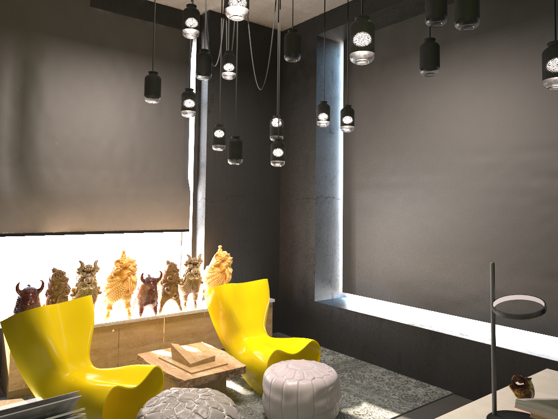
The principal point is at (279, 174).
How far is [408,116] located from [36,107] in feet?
12.6

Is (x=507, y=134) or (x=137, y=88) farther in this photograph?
(x=137, y=88)

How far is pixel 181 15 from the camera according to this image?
5.76 metres

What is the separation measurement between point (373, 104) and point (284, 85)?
4.23ft

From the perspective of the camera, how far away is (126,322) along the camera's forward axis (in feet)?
14.9

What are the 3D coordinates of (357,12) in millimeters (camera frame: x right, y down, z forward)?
(875, -1795, 5355)

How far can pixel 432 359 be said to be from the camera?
4403mm

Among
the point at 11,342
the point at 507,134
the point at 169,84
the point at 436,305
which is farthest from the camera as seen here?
the point at 169,84

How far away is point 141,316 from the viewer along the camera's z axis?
15.4 feet

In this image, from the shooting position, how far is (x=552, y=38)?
4.12m

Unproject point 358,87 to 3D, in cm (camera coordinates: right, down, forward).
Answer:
(97, -106, 587)

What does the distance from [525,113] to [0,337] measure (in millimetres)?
5199

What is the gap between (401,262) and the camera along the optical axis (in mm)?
5253

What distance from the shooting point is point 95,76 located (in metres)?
5.11

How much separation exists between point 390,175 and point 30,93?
3.84 meters

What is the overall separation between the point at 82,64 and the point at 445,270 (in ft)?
14.0

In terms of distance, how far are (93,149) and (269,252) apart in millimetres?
2468

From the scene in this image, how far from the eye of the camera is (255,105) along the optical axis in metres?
6.11

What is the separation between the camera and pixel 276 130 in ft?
14.2

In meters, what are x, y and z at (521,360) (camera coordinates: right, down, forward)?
(1.90, 1.46, 3.79)

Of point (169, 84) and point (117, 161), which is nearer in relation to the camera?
point (117, 161)

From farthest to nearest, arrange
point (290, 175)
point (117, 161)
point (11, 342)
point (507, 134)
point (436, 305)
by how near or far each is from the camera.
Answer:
point (290, 175), point (117, 161), point (436, 305), point (507, 134), point (11, 342)
